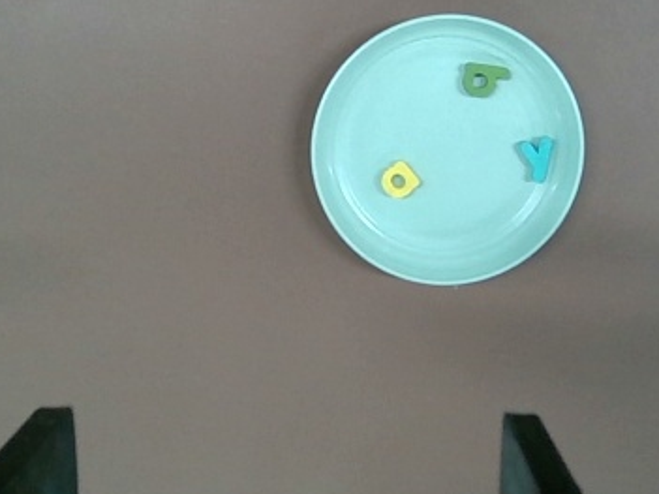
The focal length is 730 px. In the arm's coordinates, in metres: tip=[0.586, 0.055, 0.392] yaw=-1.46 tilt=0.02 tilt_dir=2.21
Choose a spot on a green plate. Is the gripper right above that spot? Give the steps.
Green plate: at (451, 243)
Where the gripper would land: (333, 179)
Gap right in the image ≈ 0.090 m
Gap up in the image ≈ -0.052 m
Image right, in the arm's axes = (cos(yaw), sin(yaw)) = (cos(-1.46), sin(-1.46)) = (0.111, -0.994)
Image up, in the arm's axes = (-sin(yaw), cos(yaw)) = (0.994, 0.111)
Move = gap right × image right + gap up × image up = 0.090 × (0.111, -0.994) + (-0.052) × (0.994, 0.111) = (-0.042, -0.095) m
Target = tip + move = (0.586, 0.055) + (-0.042, -0.095) = (0.544, -0.040) m
Distance to move = √((-0.042)² + (-0.095)²) = 0.104 m
Lined up (within 0.02 m)? 0.104 ≥ 0.02, so no
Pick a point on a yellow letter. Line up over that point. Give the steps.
Yellow letter: at (398, 179)
Where the gripper would land: (333, 179)
Gap right in the image ≈ 0.049 m
Gap up in the image ≈ -0.001 m
Image right, in the arm's axes = (cos(yaw), sin(yaw)) = (cos(-1.46), sin(-1.46)) = (0.111, -0.994)
Image up, in the arm's axes = (-sin(yaw), cos(yaw)) = (0.994, 0.111)
Move = gap right × image right + gap up × image up = 0.049 × (0.111, -0.994) + (-0.001) × (0.994, 0.111) = (0.004, -0.049) m
Target = tip + move = (0.586, 0.055) + (0.004, -0.049) = (0.590, 0.006) m
Distance to move = √(0.004² + (-0.049)²) = 0.049 m
Lined up to begin with (within 0.02 m)? 0.049 ≥ 0.02, so no
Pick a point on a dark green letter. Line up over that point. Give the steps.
Dark green letter: at (483, 79)
Where the gripper would land: (333, 179)
Gap right in the image ≈ 0.112 m
Gap up in the image ≈ 0.072 m
Image right, in the arm's axes = (cos(yaw), sin(yaw)) = (cos(-1.46), sin(-1.46)) = (0.111, -0.994)
Image up, in the arm's axes = (-sin(yaw), cos(yaw)) = (0.994, 0.111)
Move = gap right × image right + gap up × image up = 0.112 × (0.111, -0.994) + 0.072 × (0.994, 0.111) = (0.084, -0.103) m
Target = tip + move = (0.586, 0.055) + (0.084, -0.103) = (0.670, -0.048) m
Distance to move = √(0.084² + (-0.103)²) = 0.133 m
Lined up to begin with (within 0.02 m)? 0.133 ≥ 0.02, so no
